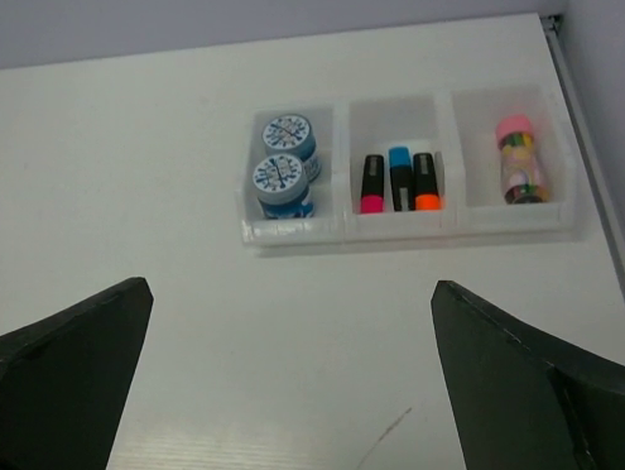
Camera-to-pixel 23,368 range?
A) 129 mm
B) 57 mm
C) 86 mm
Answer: C)
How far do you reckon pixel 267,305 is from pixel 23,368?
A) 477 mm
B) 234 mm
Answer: A)
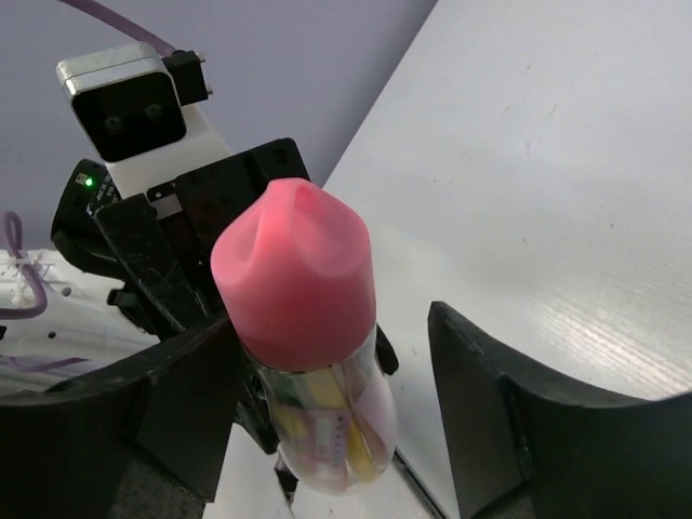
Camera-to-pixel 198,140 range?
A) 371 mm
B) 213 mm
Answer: B)
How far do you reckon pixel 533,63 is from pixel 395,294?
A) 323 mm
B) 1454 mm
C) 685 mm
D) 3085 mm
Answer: A)
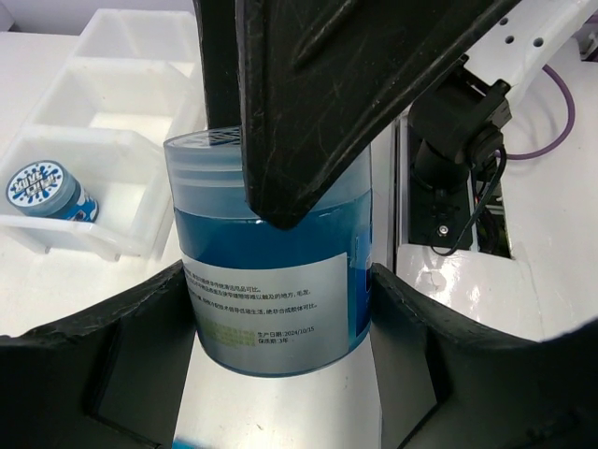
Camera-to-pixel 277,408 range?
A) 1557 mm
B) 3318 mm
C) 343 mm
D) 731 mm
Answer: C)
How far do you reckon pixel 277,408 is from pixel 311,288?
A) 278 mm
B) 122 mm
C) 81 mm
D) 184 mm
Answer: A)
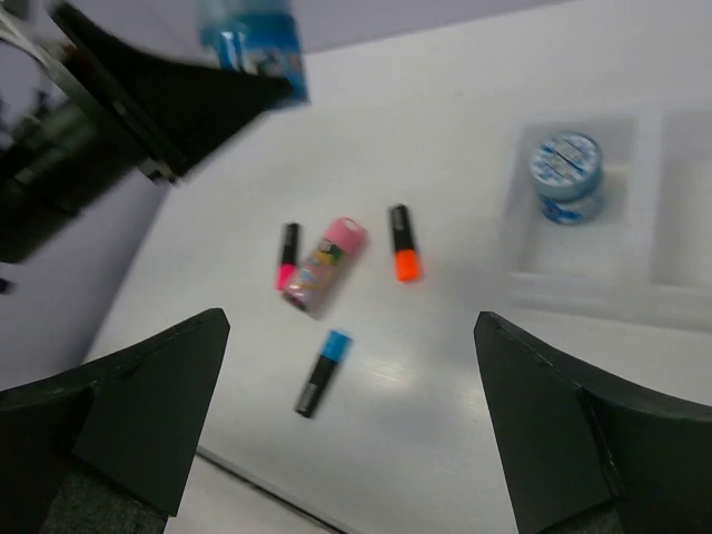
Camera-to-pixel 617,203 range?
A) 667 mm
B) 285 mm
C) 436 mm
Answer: C)
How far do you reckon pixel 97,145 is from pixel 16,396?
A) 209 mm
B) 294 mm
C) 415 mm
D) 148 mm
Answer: A)
